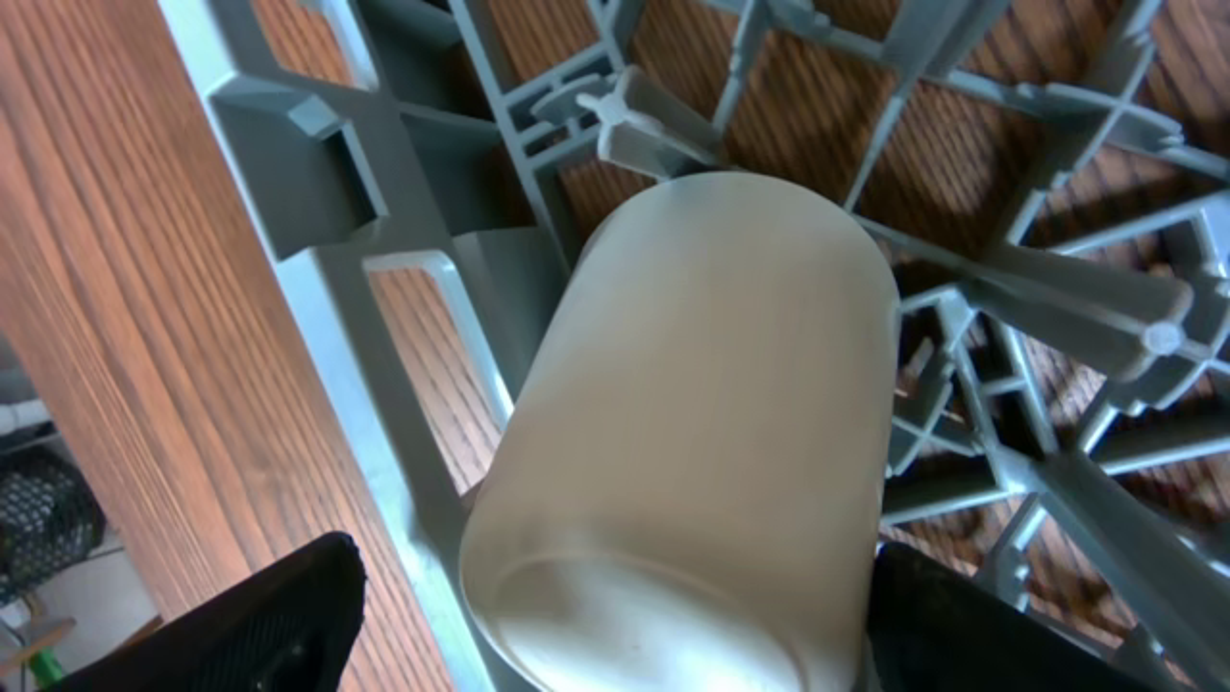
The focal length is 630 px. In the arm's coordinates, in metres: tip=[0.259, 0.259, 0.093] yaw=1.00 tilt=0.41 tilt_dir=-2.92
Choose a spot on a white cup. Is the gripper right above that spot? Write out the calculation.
White cup: pixel (667, 546)
Spot straight below the gripper: (610, 569)
Gap right in the image ≈ 0.011 m
Gap up in the image ≈ 0.012 m
Image right, in the arm's axes = (cos(yaw), sin(yaw)) = (cos(1.00), sin(1.00)) = (0.540, 0.841)
Image up, in the arm's axes = (-sin(yaw), cos(yaw)) = (-0.841, 0.540)
Move = gap right * image right + gap up * image up = 0.011 * (0.540, 0.841) + 0.012 * (-0.841, 0.540) = (-0.004, 0.016) m
Target = tip + move = (0.259, 0.259) + (-0.004, 0.016) = (0.255, 0.275) m
Distance to move = sqrt((-0.004)^2 + 0.016^2) = 0.016 m
Lined up (within 0.02 m)? 0.016 < 0.02, so yes
